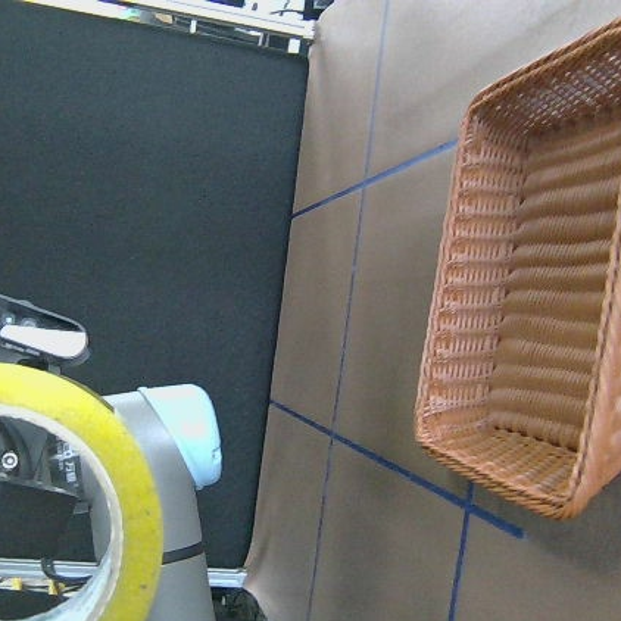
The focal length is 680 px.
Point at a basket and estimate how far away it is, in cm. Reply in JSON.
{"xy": [533, 267], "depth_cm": 61.8}
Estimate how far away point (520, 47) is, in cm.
68.7
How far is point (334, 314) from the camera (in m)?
1.138
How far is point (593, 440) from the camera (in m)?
0.451
